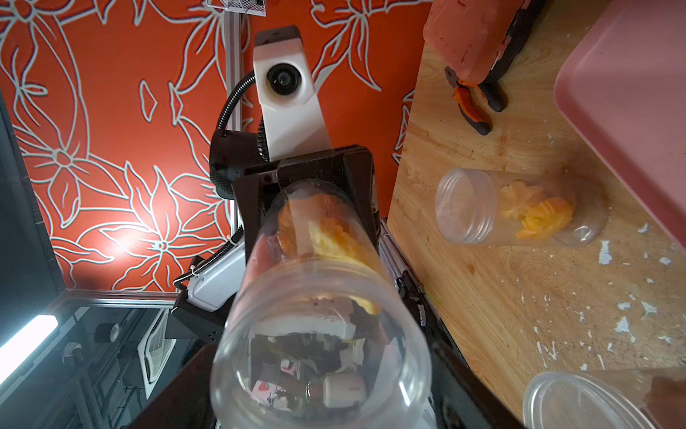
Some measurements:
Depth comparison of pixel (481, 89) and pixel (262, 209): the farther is pixel (481, 89).
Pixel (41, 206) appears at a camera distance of 64.3 cm.
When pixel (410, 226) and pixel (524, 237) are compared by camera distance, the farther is pixel (410, 226).
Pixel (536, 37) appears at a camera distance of 32.0 cm.
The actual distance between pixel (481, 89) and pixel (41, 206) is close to 101.5 cm.
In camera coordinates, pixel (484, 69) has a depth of 34.9 cm.
